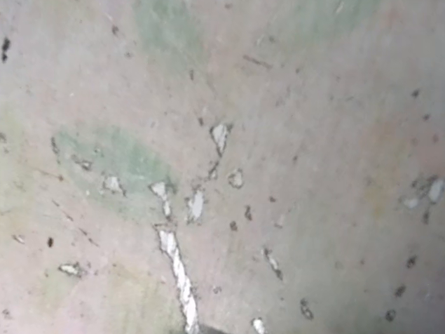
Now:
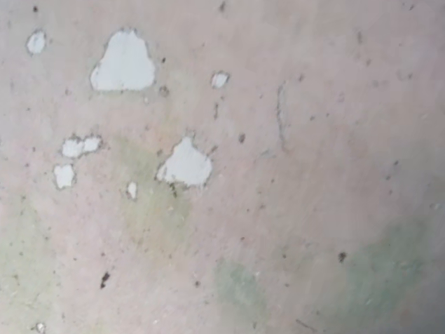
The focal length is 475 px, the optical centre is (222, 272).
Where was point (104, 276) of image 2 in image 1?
[4, 43]
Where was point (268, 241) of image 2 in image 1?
out of view
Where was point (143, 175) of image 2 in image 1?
out of view
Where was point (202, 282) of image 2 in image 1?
[120, 27]
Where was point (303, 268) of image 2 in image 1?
out of view
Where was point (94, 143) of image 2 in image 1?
out of view
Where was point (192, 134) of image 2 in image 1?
out of view
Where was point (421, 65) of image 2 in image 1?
out of view
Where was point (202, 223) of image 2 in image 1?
out of view
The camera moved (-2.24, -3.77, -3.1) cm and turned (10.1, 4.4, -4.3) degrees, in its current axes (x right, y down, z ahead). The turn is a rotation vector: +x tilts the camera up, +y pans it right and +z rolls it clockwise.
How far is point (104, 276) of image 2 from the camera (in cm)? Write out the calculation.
In image 1: (4, 43)
Lens distortion: small, but non-square pixels can throw off triangulation
Depth ≈ 15.4 cm
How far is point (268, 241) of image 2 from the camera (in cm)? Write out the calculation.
In image 1: out of view, so can't triangulate
Depth ≈ 13.9 cm
